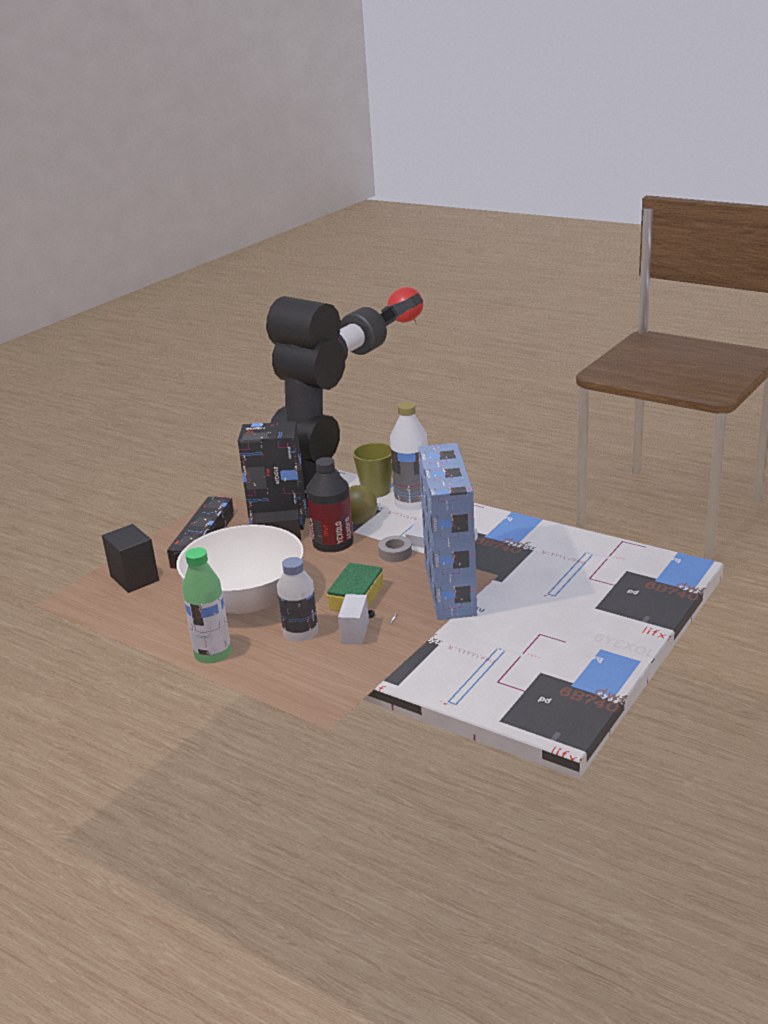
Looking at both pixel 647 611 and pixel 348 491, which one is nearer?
pixel 647 611

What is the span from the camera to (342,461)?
3.73 metres

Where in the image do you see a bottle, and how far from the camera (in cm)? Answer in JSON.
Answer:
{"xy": [297, 601], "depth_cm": 161.7}

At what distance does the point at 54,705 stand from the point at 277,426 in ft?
3.78

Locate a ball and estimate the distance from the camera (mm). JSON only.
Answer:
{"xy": [362, 503], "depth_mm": 1907}

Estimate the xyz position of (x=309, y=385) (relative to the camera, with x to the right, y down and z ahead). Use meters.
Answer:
(-0.127, -0.216, 1.933)

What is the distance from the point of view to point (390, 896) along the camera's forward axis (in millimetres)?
2101

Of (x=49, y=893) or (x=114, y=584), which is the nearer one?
(x=114, y=584)

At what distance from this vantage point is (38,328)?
5139 mm

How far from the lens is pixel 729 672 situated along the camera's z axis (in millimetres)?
2620

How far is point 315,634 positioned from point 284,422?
1.378ft

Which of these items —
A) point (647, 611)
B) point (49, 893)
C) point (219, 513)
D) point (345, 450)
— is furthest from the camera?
point (345, 450)

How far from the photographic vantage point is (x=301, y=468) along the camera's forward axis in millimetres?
1949

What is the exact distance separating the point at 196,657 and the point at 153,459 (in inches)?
90.86

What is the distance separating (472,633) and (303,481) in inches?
20.25

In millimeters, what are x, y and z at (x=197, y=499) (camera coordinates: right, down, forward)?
(-586, -39, 3560)

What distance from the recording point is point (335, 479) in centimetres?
182.6

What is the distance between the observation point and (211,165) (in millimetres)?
5787

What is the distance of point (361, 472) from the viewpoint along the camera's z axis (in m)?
2.00
